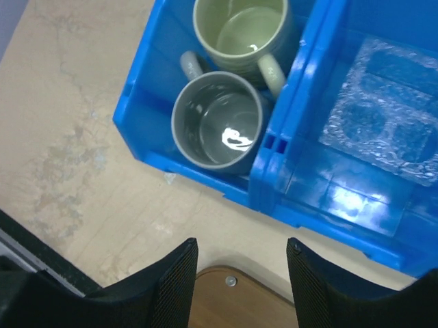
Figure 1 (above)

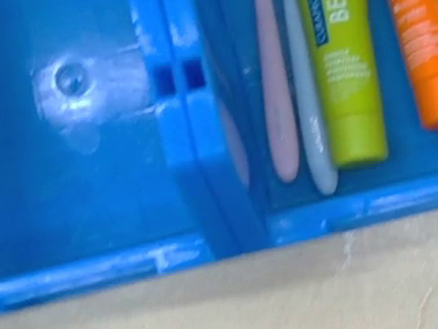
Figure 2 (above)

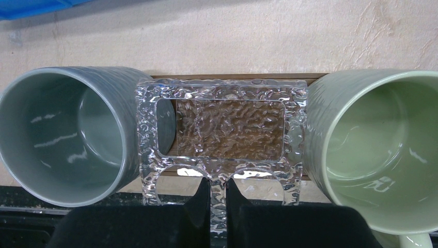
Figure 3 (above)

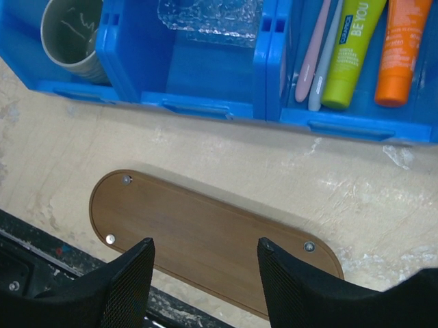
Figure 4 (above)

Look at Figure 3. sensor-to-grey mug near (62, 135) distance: 192 millimeters
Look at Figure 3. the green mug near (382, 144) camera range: 198 millimeters
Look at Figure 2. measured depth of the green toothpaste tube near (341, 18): 292 millimeters
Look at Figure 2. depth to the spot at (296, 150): 304 millimeters
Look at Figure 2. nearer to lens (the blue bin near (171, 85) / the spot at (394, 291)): The blue bin near (171, 85)
